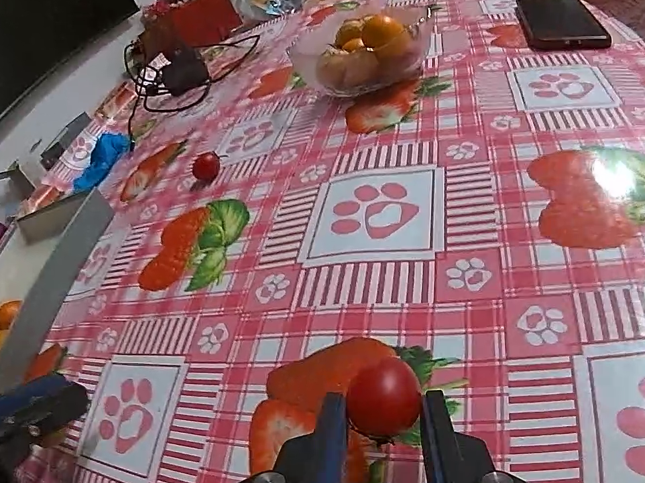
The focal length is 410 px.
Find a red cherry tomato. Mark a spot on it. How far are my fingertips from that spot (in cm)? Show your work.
Where the fingertips would meet: pixel (387, 410), depth ≈ 12.9 cm
Red cherry tomato: pixel (385, 394), depth ≈ 11.1 cm
Ahead = object depth − fingertip depth = 11.1 − 12.9 = -1.8 cm
Right of the fingertips ≈ -0.1 cm
Down from the fingertips ≈ -1.0 cm
Straight-line distance = √(ahead² + right² + down²) = √((-1.8)² + (-0.1)² + (-1.0)²) = 2.1 cm
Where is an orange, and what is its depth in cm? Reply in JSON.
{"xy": [381, 28], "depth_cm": 26.2}
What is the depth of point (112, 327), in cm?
22.8
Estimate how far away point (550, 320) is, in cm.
15.4
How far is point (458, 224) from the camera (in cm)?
19.7
